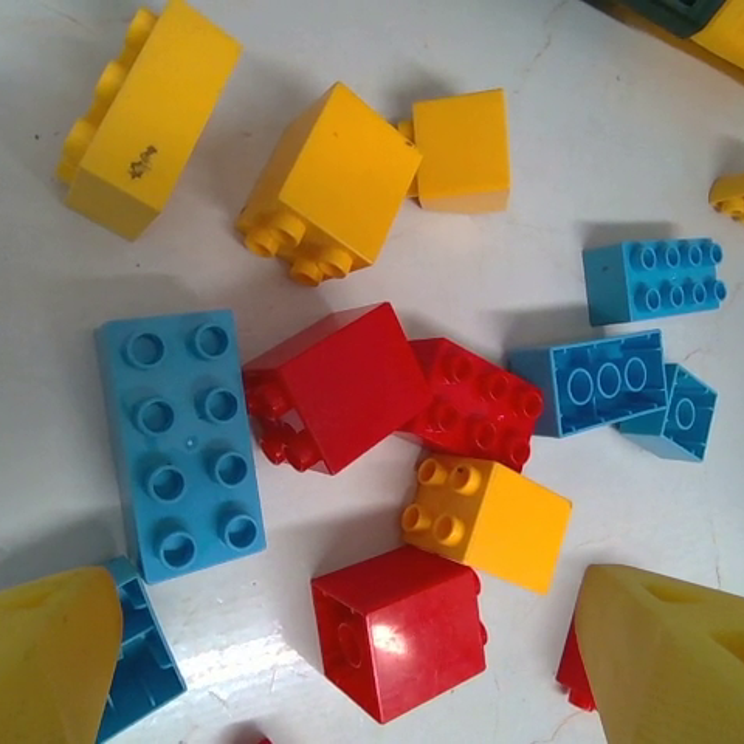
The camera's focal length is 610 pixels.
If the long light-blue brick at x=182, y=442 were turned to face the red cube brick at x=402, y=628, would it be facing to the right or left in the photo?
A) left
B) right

B) right

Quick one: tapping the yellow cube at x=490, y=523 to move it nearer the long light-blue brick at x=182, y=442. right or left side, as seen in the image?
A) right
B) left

A) right

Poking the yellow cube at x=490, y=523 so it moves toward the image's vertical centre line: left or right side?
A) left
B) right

B) right

